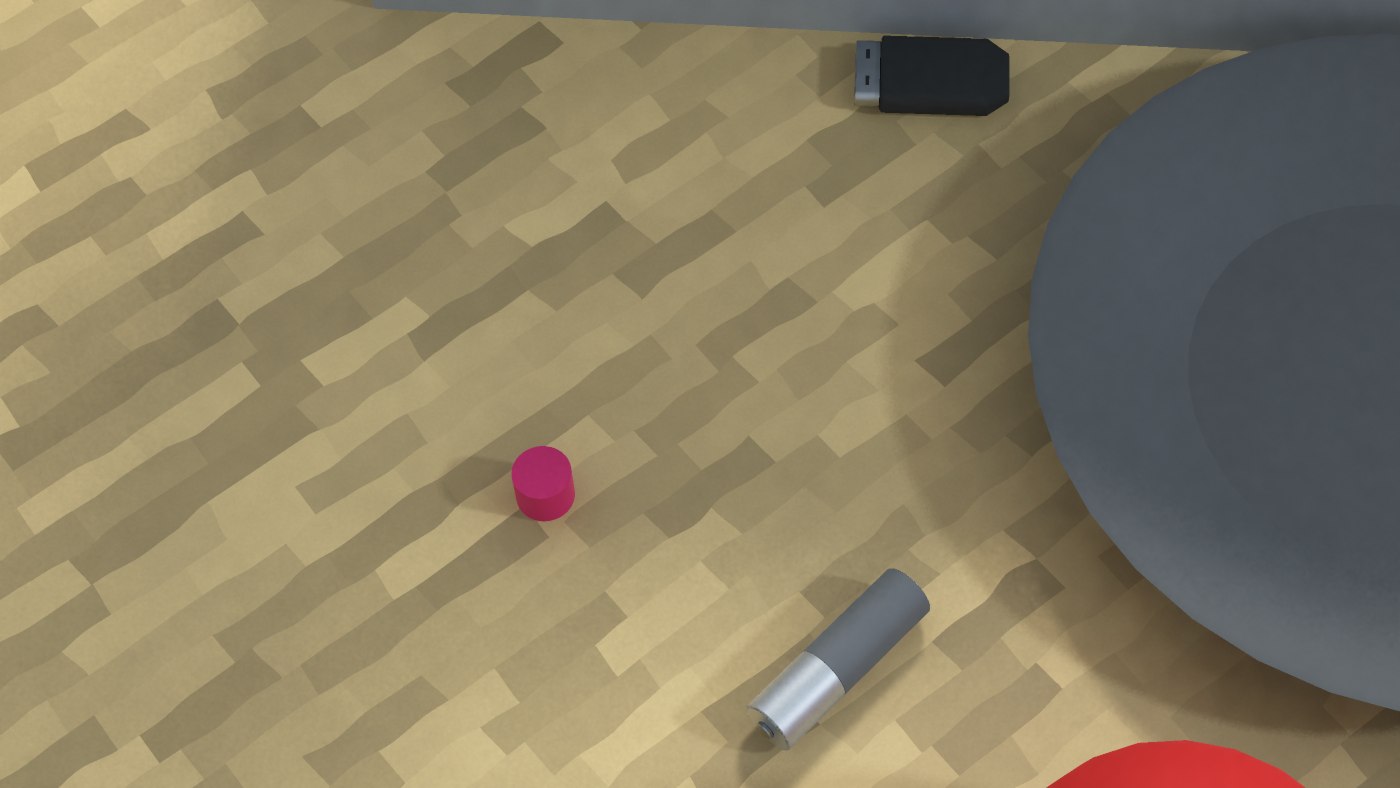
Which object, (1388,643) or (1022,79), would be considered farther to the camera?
(1022,79)

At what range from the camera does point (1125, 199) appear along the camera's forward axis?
580 millimetres

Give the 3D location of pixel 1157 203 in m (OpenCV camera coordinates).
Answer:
(0.121, -0.050, 0.584)

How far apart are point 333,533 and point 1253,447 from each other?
0.233 meters

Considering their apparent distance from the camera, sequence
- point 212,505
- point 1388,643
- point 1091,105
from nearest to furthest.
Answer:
point 1388,643, point 212,505, point 1091,105

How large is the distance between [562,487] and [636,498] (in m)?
0.022

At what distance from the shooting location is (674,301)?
1.931 feet

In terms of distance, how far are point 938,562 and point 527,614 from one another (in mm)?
102

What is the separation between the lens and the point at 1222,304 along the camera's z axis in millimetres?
579

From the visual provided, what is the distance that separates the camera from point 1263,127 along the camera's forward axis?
0.595 m

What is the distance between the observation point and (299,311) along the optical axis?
590 mm

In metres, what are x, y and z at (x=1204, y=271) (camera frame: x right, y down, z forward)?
(0.133, -0.032, 0.583)

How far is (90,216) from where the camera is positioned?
23.90 inches

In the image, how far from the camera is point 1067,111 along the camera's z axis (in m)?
0.618

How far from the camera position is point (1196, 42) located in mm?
626

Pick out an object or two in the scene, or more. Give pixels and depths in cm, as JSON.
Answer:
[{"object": "plug", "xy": [931, 75], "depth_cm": 61.5}, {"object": "cap", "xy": [543, 483], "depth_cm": 54.7}]

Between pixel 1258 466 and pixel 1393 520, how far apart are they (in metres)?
0.035

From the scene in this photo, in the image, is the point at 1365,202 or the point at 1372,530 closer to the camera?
the point at 1372,530
